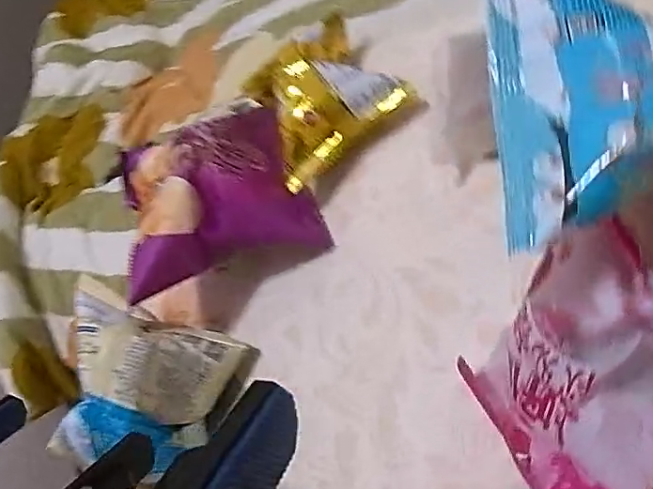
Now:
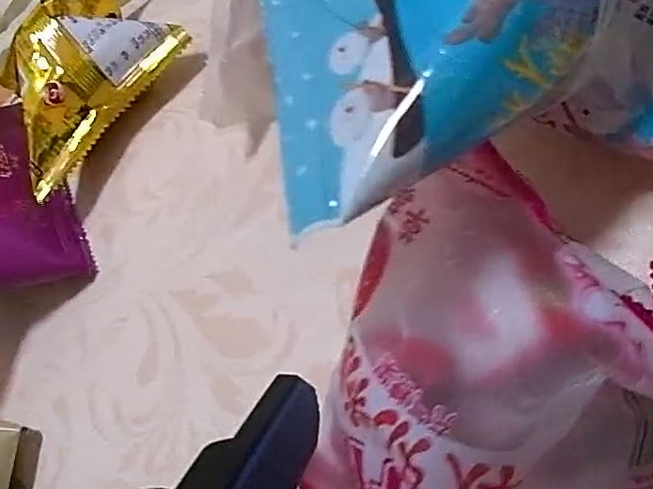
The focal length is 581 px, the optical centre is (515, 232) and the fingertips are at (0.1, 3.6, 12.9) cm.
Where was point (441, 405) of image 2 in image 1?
[568, 342]
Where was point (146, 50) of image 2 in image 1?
[381, 96]
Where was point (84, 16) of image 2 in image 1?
[327, 60]
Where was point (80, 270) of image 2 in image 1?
[319, 243]
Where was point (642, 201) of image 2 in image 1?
out of view
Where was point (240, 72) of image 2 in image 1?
[458, 130]
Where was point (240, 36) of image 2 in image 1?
[461, 107]
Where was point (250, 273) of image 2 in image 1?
[454, 262]
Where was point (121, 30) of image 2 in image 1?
[362, 78]
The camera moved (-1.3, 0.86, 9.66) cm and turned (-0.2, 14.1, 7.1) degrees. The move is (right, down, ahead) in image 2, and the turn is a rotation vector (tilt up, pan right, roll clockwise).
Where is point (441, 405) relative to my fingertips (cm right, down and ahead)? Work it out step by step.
In image 1: (568, 342)
Lens distortion: small
Without the rotation = (568, 342) rotated by (0.2, -14.1, -7.1) degrees = (438, 342)
Disparity in y = 342 - 405 = -63 px
Pixels from centre = 342 - 232 = 110 px
Depth = (focal length * move down - pixels from centre * move ahead) / disparity = (581 * 0.86 - 110 * 9.66) / (-63) = (499.66 - 1062.6) / (-63) = -562.94 / (-63) = 8.9 cm
Right of the camera ~ -1.2 cm
Down from the camera ~ 2.8 cm
From the fingertips = (right, down, depth) - fingertips = (-1.2, 2.8, 8.9) - (0.1, 3.6, 12.9) = (-1.3, -0.8, -4.0) cm
Between the fingers? no
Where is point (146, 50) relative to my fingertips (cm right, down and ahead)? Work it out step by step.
In image 1: (381, 96)
Lens distortion: too large to triangulate
Depth by eye ~ 18.3 cm
Right of the camera ~ -14.3 cm
Down from the camera ~ -7.1 cm
From the fingertips = (right, down, depth) - fingertips = (-14.3, -7.1, 18.3) - (0.1, 3.6, 12.9) = (-14.4, -10.7, 5.4) cm
Between the fingers? no
